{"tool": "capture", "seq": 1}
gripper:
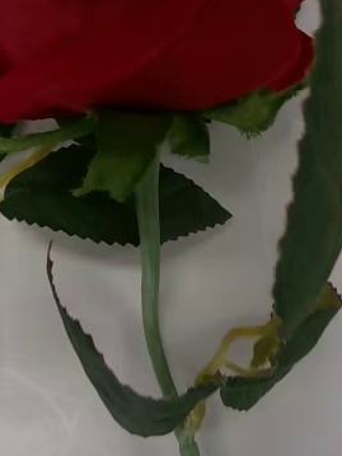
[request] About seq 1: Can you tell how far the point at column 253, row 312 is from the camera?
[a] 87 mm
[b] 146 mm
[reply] b
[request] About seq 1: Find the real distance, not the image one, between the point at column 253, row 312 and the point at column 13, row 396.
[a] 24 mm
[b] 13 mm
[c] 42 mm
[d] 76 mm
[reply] d
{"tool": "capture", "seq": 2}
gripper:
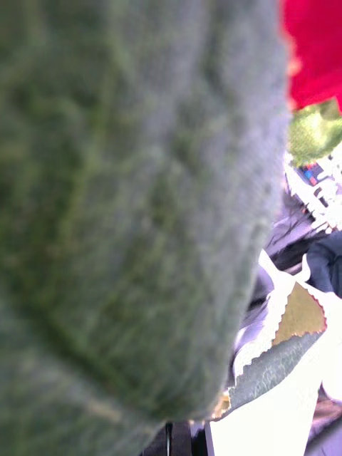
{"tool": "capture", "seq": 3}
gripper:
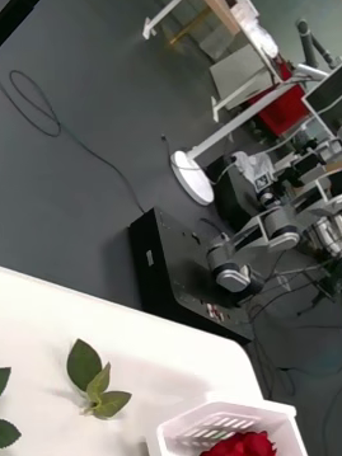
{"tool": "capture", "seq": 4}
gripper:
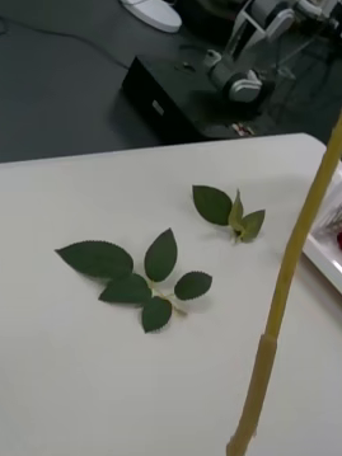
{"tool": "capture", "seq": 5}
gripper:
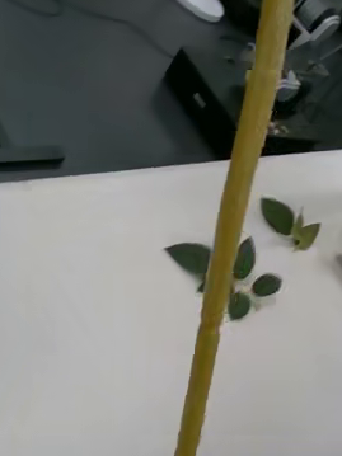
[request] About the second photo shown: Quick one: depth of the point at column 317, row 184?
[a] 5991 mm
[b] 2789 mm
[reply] b
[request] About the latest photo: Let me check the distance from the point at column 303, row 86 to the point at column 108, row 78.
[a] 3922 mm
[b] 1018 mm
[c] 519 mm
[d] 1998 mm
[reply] b
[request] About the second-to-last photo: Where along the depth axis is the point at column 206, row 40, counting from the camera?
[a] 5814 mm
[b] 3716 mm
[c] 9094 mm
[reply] b
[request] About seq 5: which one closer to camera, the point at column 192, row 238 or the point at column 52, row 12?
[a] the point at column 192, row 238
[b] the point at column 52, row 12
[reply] a
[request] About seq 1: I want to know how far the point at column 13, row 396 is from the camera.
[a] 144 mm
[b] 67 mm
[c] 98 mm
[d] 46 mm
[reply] a
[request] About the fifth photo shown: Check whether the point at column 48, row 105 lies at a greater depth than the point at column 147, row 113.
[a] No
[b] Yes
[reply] a
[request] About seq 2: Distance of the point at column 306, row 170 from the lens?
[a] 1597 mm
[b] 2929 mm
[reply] b
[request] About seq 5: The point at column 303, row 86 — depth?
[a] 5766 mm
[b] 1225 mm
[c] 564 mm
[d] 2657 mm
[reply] d
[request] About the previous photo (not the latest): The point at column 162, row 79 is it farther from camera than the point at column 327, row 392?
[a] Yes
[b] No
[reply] a
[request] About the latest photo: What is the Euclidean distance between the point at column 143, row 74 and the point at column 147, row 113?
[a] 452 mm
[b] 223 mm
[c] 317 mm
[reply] c
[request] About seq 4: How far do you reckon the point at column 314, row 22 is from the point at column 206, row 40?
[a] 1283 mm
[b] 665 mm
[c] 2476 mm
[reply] a
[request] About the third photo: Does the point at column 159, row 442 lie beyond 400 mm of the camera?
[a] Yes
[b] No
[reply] a
